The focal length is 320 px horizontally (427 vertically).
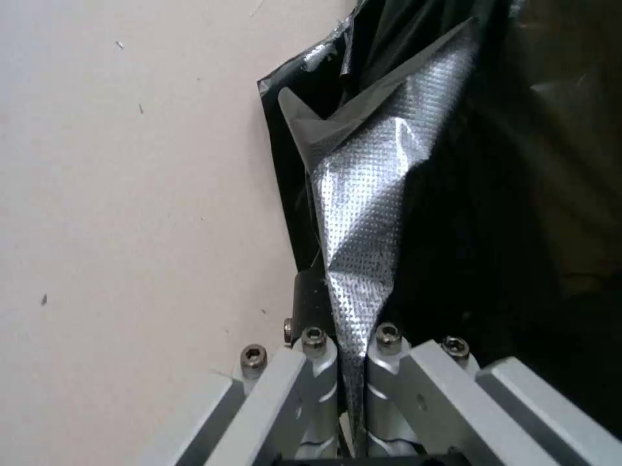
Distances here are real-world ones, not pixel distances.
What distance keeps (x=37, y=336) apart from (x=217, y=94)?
23.0 cm

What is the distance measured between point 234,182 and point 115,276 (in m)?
0.128

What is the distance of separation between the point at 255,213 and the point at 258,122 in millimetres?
66

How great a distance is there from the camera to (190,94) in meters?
0.285

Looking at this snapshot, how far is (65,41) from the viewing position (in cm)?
25.7

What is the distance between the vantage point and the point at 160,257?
0.299m

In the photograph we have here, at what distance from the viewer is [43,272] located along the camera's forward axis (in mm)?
276

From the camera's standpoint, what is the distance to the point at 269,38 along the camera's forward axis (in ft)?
0.952

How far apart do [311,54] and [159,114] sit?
14.4cm

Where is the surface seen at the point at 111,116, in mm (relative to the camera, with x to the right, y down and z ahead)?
(-172, -79, 273)

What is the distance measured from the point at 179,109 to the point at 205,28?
59 millimetres

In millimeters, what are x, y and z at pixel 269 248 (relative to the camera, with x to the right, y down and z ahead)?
(-40, 9, 322)

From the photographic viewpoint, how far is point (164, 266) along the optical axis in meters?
0.301

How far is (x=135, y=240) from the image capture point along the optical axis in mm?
292

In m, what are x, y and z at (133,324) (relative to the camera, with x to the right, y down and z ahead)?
(-0.168, 0.063, 0.302)

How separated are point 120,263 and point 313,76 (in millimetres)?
220

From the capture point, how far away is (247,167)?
30.4 centimetres

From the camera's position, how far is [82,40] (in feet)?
0.851
